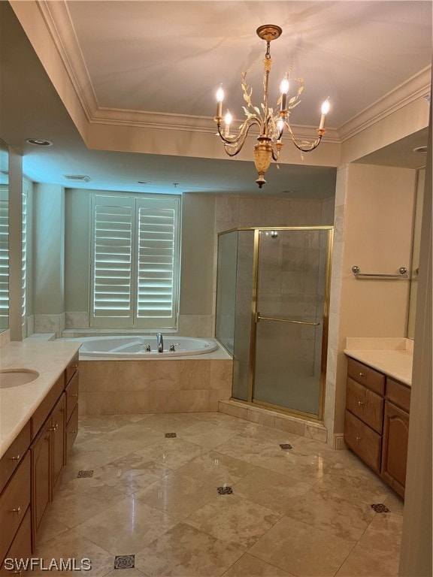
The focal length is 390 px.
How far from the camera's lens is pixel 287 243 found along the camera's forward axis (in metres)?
3.85

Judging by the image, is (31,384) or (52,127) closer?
(31,384)

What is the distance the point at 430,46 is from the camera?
1854 mm

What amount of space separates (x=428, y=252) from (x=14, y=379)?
221cm

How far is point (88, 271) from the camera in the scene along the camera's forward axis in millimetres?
4664

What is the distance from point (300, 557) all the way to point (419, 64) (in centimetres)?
258

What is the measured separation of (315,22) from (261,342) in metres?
2.77

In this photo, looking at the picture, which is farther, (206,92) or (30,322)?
(30,322)

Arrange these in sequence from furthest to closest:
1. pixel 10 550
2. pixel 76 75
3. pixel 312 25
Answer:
pixel 76 75, pixel 312 25, pixel 10 550

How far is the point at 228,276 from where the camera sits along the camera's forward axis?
4434 millimetres

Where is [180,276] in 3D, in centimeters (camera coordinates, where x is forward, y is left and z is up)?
(472, 44, 15)

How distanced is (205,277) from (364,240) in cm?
220

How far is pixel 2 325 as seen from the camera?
9.31 ft

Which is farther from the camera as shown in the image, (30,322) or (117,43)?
(30,322)

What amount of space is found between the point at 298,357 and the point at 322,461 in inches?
44.2

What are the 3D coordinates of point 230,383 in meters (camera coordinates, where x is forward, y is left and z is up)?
(3.86, -0.14, -0.95)

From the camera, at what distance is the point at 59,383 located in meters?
2.22

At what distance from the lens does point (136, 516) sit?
2166 mm

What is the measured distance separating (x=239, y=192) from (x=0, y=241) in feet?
8.60

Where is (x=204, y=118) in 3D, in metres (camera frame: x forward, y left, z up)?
(2.83, 0.09, 1.25)

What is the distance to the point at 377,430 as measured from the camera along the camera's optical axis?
8.50 ft

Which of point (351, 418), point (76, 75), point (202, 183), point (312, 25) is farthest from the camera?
point (202, 183)

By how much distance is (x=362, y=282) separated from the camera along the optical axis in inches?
119
